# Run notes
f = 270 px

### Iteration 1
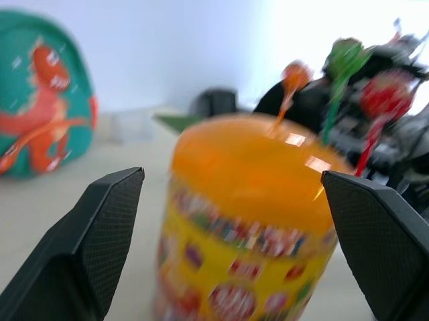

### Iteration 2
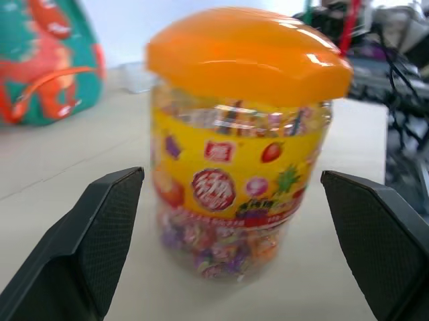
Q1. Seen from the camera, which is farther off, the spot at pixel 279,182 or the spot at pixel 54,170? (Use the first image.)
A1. spot at pixel 54,170

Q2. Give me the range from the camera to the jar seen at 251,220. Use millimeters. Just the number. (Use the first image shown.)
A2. 131

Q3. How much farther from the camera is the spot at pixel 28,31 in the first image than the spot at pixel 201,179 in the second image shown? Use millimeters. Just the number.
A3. 184

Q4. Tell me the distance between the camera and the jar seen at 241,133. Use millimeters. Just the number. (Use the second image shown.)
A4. 133

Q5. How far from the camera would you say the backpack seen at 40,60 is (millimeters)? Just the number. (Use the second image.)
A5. 353

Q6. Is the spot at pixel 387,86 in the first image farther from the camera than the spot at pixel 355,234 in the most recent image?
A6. Yes.

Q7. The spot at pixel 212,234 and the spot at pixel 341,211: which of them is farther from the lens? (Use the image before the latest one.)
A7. spot at pixel 212,234

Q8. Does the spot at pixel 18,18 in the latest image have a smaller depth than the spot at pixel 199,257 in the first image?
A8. No.

